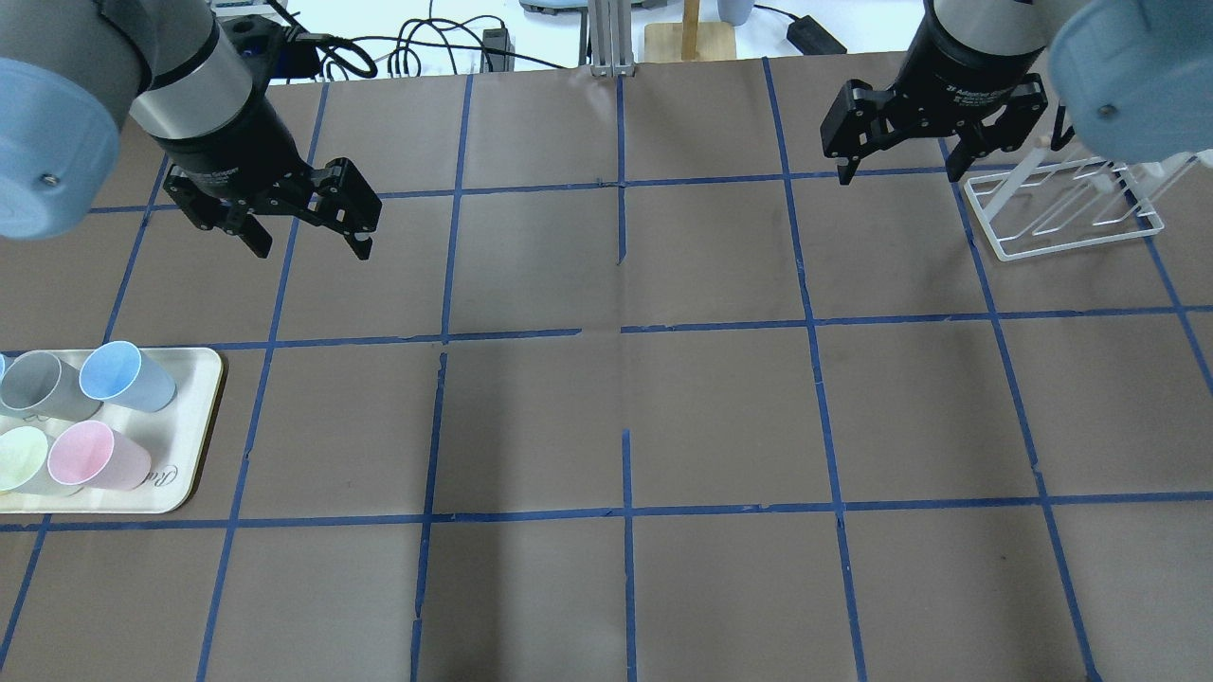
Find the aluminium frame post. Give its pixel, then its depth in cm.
(611, 49), 101.8 cm
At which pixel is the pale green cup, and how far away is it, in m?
(24, 451), 0.806 m
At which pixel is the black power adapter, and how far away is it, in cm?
(805, 33), 116.0 cm
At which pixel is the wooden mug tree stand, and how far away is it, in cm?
(690, 40), 114.9 cm
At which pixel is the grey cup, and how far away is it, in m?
(42, 386), 0.824 m
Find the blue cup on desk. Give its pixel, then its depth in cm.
(735, 12), 117.9 cm
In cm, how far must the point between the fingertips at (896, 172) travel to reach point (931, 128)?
7.7
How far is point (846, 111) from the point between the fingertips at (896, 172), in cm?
11.5
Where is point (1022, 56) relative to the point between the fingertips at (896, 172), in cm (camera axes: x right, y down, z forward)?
0.9, -3.2, -15.8
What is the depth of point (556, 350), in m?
0.87
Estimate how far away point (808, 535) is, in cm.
76.6
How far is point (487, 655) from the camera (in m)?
0.73
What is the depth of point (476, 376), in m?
0.87
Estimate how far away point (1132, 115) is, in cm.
26.5
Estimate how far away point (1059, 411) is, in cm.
80.5
